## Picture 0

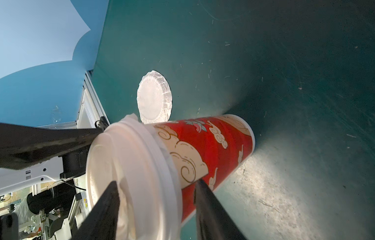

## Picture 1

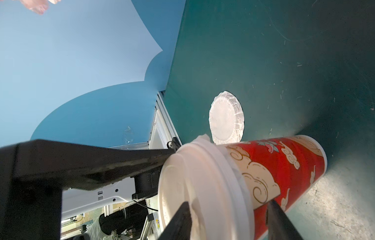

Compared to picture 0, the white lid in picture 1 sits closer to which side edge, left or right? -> right
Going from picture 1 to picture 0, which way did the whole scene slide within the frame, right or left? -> left
